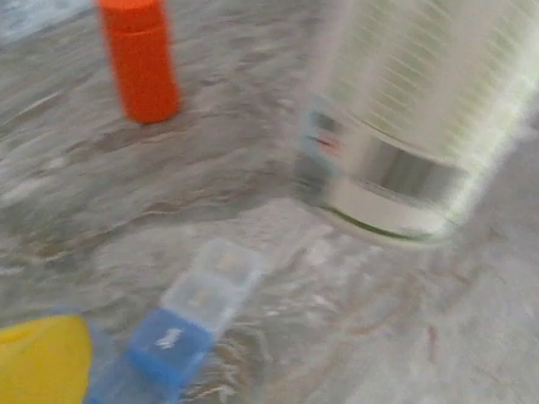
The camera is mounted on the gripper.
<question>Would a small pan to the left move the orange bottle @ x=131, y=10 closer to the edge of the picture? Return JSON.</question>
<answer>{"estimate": "no"}</answer>
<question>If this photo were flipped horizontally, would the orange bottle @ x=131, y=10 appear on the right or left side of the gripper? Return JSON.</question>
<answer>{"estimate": "right"}</answer>
